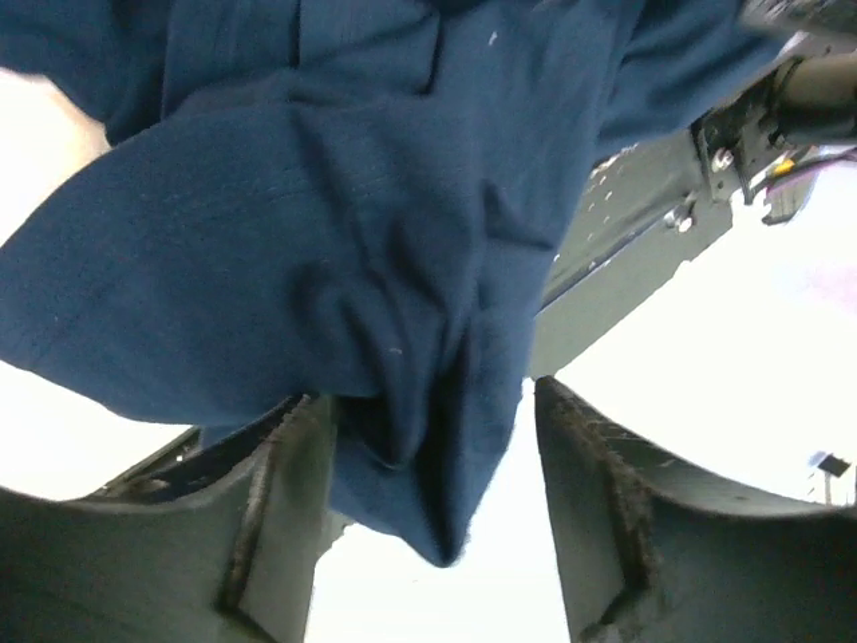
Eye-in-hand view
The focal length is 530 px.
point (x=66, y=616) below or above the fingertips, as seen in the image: Below
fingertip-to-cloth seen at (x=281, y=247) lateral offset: Left: 5.1 cm
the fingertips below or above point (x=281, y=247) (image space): Below
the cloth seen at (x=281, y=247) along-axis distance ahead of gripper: 4.6 cm
